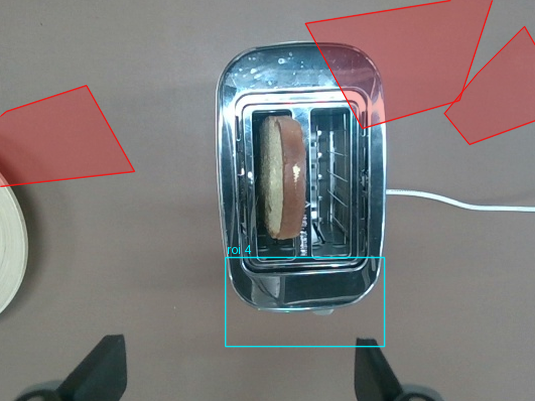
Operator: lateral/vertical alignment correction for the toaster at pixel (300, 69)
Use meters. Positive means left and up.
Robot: (-0.039, 0.156)
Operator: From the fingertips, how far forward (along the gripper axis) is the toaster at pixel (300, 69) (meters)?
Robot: 0.192
